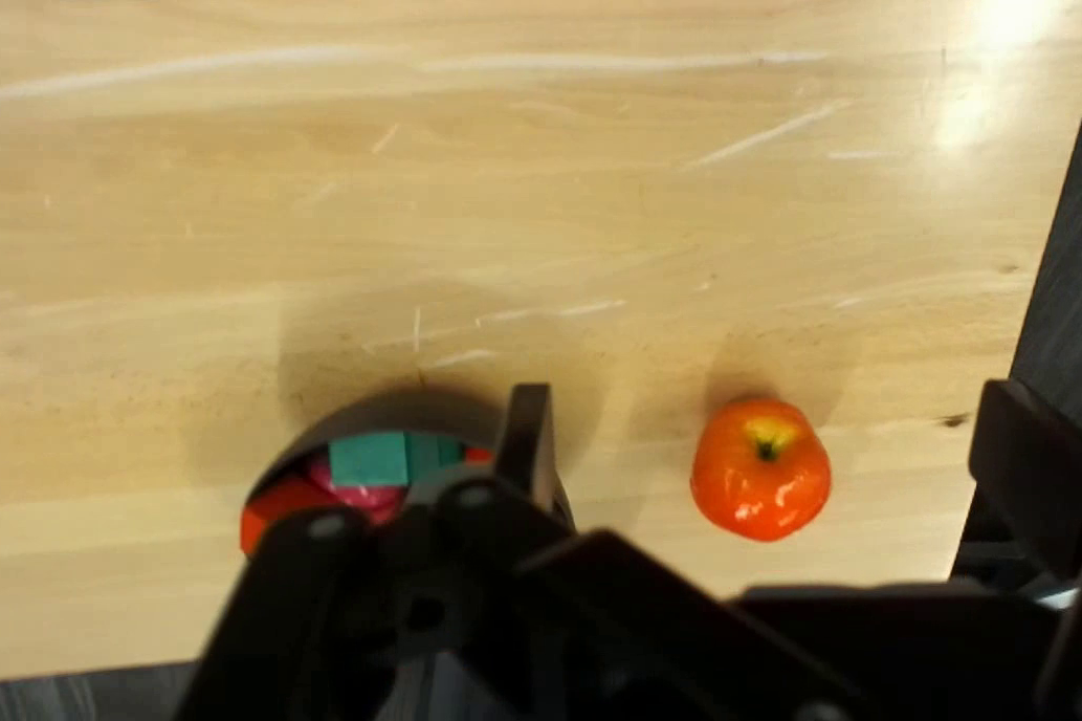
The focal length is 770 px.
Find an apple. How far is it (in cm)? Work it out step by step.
Location: (760, 472)
Endpoints: (697, 443), (830, 494)
Size in pixels = √((830 - 697)² + (494 - 443)²) = 142 px
Actual size ≈ 7.8 cm
Depth = focal length · actual size / size in pixels = 770 · 7.8 / 142 = 42.3 cm
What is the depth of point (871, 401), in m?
0.44
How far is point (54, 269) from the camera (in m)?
0.36
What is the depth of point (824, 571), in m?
0.52
